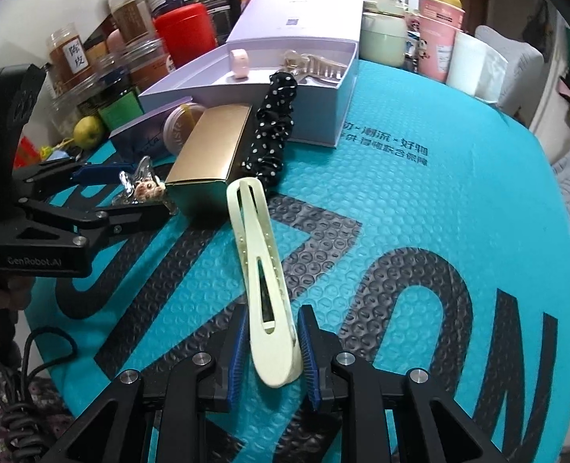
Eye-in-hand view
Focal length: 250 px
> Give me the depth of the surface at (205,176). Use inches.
5.7 inches
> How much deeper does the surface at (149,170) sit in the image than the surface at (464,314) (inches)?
2.0 inches
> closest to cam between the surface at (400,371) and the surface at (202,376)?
the surface at (202,376)
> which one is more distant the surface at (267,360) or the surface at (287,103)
the surface at (287,103)
